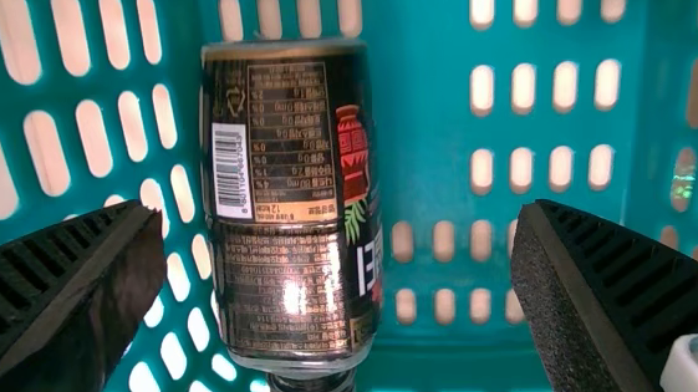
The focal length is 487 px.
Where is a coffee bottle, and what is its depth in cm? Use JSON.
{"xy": [291, 280], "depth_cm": 17.5}
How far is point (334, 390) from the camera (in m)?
0.209
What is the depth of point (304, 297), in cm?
17.7
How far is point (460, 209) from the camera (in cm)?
23.2
